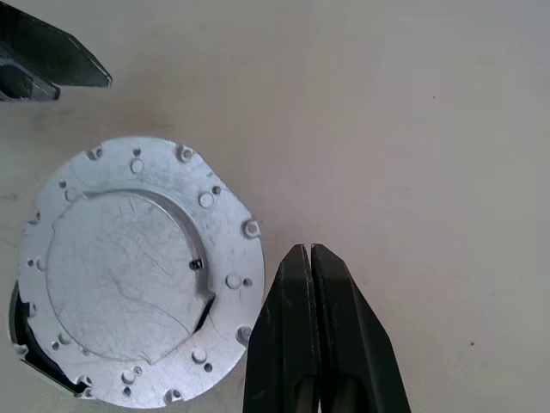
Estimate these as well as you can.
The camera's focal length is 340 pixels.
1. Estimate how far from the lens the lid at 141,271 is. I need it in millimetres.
114
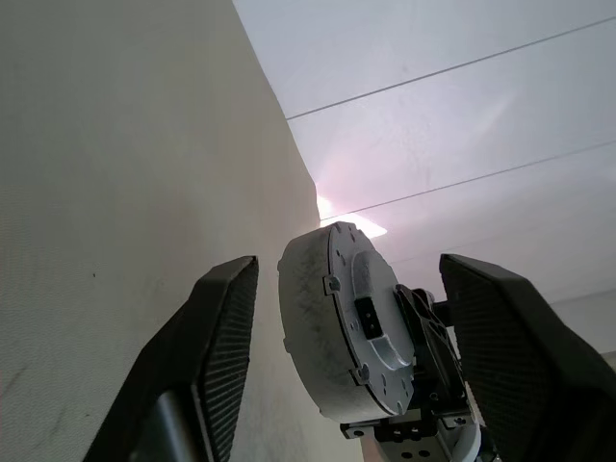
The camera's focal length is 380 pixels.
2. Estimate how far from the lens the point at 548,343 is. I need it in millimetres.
63
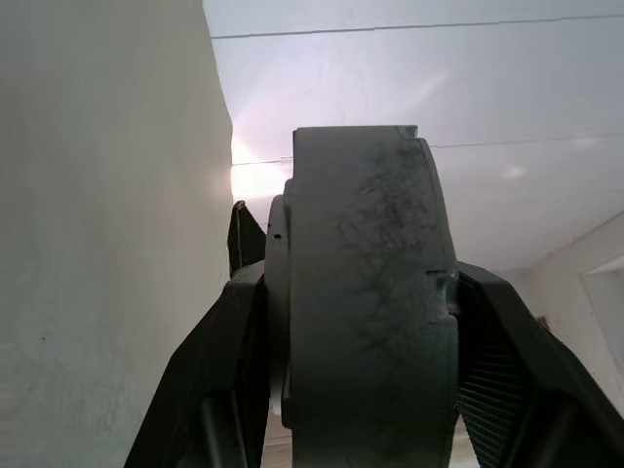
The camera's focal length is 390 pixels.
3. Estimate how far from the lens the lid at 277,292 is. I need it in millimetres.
83
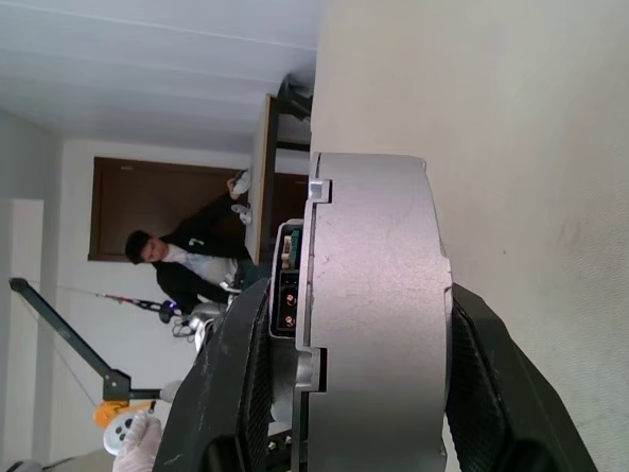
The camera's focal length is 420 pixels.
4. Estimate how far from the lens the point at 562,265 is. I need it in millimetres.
170
